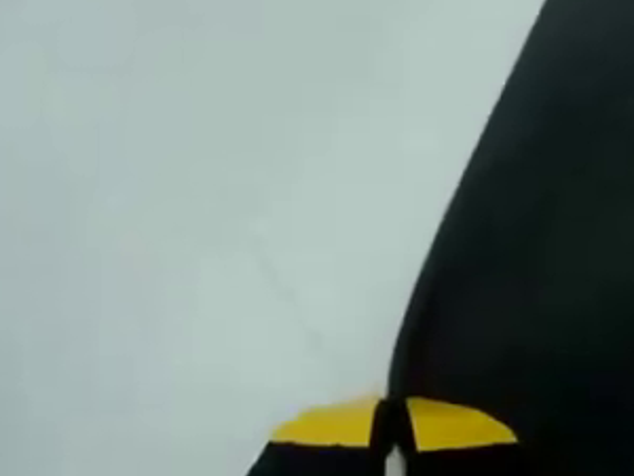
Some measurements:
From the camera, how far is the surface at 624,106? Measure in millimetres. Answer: 99
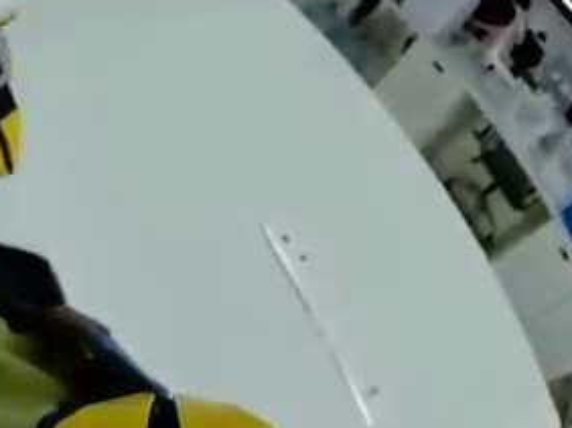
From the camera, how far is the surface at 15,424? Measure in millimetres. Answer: 247
